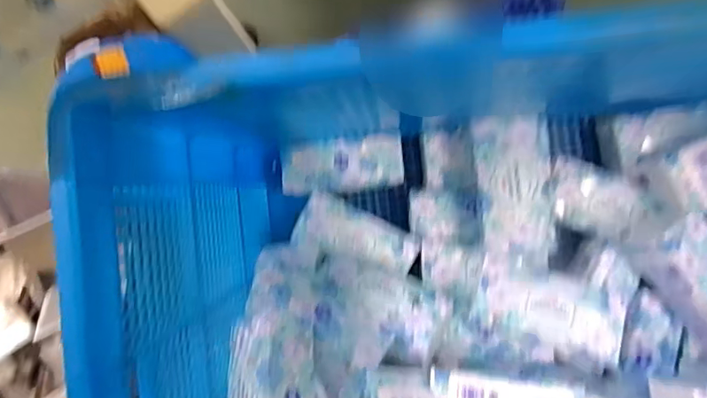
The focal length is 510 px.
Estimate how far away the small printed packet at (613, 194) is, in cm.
72.5
